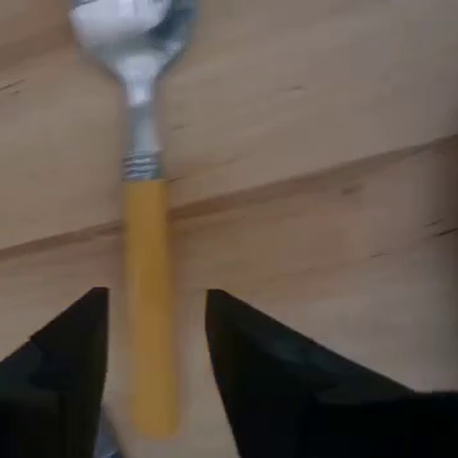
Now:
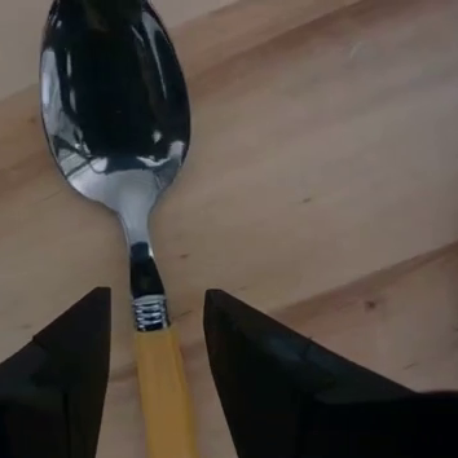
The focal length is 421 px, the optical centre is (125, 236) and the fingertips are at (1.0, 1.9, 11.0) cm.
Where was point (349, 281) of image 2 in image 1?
[329, 166]
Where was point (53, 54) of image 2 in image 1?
out of view
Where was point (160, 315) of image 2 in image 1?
[150, 167]
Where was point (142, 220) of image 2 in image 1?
[146, 91]
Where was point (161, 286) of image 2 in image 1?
[156, 147]
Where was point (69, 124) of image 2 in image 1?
out of view
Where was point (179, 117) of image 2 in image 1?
out of view
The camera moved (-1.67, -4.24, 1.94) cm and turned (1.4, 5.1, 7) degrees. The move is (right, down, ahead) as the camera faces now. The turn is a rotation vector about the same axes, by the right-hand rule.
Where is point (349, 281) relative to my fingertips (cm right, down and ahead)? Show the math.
Match in image 1: (329, 166)
Lens distortion: small
Without the rotation = (329, 166) rotated by (-1.4, -5.1, -7) degrees = (275, 158)
Parallax in y = 158 - 281 = -123 px
Pixels from centre = 158 - 236 = -78 px
Depth = (focal length × move down - pixels from centre × move ahead) / parallax = (421 × (-4.24) - (-78) × 1.94) / (-123) = (-1785.04 - (-151.32)) / (-123) = -1633.72 / (-123) = 13.3 cm
Right of the camera = (x - centre x) × depth / focal length = (349 - 125) × 13.3 / 421 = 7.1 cm
Down from the camera = (y - centre y) × depth / focal length = (281 - 236) × 13.3 / 421 = 1.4 cm
From the fingertips = (right, down, depth) - fingertips = (7.1, 1.4, 13.3) - (1.0, 1.9, 11.0) = (6.1, -0.5, 2.3) cm
Between the fingers? no
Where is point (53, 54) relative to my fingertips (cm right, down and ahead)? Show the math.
Match in image 1: out of view, so can't triangulate
Depth by eye ≈ 11.1 cm
Right of the camera = (x - centre x) × depth / focal length = (53 - 125) × 11.1 / 421 = -1.9 cm
Down from the camera = (y - centre y) × depth / focal length = (54 - 236) × 11.1 / 421 = -4.8 cm
From the fingertips = (right, down, depth) - fingertips = (-1.9, -4.8, 11.1) - (1.0, 1.9, 11.0) = (-2.9, -6.7, 0.1) cm
Between the fingers? no
